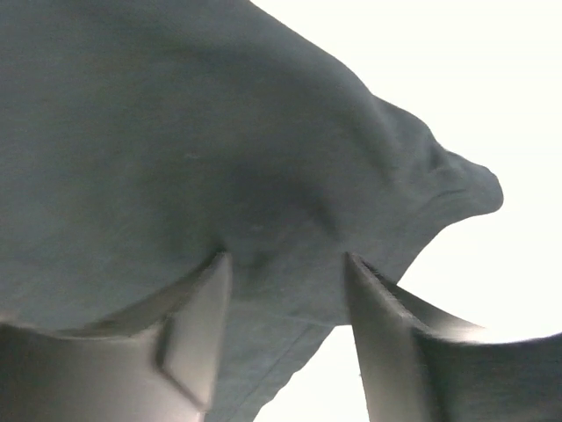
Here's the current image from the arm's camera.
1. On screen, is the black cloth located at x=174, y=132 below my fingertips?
No.
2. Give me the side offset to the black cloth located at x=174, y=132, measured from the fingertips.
4 cm left.
